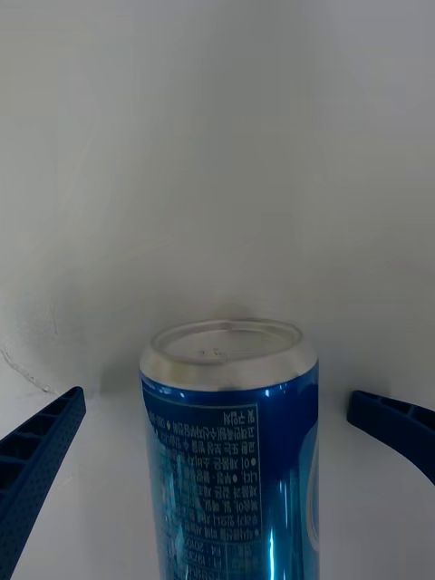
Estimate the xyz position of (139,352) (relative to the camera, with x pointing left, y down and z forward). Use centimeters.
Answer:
(2.9, 2.3, 13.9)

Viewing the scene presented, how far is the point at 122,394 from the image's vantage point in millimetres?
143

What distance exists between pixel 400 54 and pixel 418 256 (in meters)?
0.063

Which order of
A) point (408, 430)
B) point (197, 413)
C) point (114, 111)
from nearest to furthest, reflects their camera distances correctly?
point (197, 413), point (408, 430), point (114, 111)

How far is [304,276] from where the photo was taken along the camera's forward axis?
0.125 m

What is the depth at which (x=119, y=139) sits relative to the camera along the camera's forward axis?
127mm

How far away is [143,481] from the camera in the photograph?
5.84 inches

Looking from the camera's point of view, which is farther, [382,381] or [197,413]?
[382,381]

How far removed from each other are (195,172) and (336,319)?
72 millimetres

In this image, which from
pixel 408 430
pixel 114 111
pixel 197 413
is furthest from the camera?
pixel 114 111

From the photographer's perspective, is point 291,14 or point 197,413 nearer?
point 197,413

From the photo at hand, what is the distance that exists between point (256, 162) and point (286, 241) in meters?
0.029

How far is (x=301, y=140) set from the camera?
11.8cm

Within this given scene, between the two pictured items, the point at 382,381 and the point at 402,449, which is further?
the point at 382,381

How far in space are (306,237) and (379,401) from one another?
0.060m

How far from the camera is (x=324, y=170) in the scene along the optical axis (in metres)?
0.119

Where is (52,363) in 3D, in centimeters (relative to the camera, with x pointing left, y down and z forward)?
(6.6, 2.9, 14.5)

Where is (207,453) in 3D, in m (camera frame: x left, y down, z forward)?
(0.002, 0.038, 0.084)

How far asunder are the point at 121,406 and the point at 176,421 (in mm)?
66

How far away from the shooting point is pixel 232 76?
11.8cm

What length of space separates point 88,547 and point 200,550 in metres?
0.099

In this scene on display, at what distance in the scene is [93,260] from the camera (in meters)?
0.136

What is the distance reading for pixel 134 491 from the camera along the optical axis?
15.0 centimetres
